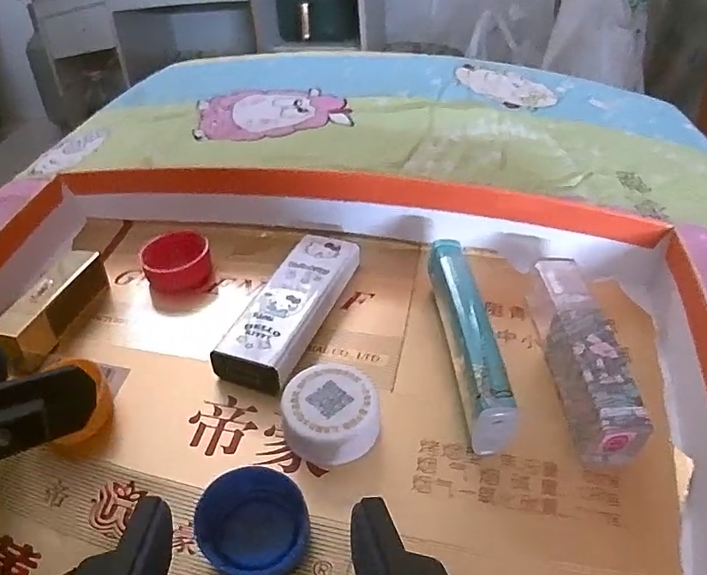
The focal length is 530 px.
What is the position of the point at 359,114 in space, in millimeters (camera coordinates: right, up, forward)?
(7, 123, 364)

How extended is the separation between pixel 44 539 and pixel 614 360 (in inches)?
7.46

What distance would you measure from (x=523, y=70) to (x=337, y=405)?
433mm

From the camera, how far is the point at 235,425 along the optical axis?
0.16 m

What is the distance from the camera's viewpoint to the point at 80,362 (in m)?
0.17

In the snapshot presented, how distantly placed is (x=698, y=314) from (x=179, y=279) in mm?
205

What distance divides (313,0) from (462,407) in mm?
1615

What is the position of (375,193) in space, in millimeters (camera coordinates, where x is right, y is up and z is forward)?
(10, 40, 226)

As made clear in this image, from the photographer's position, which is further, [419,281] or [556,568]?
[419,281]

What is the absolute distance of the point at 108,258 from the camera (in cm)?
23.9

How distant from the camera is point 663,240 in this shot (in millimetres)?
201

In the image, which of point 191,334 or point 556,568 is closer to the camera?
point 556,568

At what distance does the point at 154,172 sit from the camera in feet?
0.79

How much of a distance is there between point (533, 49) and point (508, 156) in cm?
137.4

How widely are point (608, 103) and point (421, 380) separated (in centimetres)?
37.5

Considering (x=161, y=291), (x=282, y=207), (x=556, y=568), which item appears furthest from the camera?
(x=282, y=207)

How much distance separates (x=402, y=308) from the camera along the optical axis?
203 mm

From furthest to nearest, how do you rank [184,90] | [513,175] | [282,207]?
[184,90] → [513,175] → [282,207]

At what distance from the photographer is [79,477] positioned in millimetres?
145

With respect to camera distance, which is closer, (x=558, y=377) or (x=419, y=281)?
(x=558, y=377)

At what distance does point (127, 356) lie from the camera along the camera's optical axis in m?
0.18

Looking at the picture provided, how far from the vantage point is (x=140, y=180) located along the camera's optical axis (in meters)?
0.24

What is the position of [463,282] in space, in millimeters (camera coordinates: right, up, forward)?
(38, 2, 182)
